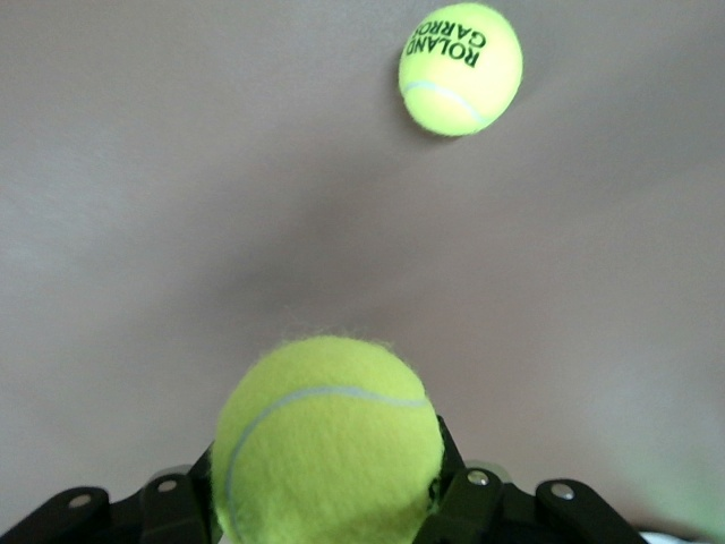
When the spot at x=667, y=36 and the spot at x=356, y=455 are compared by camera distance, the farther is the spot at x=667, y=36.
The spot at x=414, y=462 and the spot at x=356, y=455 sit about 1.5 centimetres from each other.
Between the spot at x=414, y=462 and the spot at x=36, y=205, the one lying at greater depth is the spot at x=36, y=205.
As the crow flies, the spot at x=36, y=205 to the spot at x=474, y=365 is 34.9 centimetres.
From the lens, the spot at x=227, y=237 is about 31.7 centimetres away.
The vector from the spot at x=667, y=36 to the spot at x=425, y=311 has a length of 23.6 centimetres.
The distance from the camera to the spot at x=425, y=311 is 34.3 centimetres.
